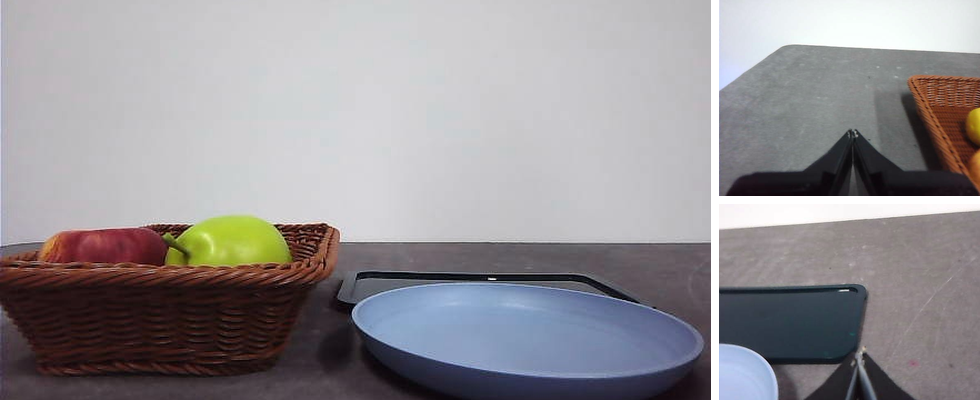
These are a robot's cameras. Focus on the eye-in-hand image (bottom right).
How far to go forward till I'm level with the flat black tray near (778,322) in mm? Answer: 231
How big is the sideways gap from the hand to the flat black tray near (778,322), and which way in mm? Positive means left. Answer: 105
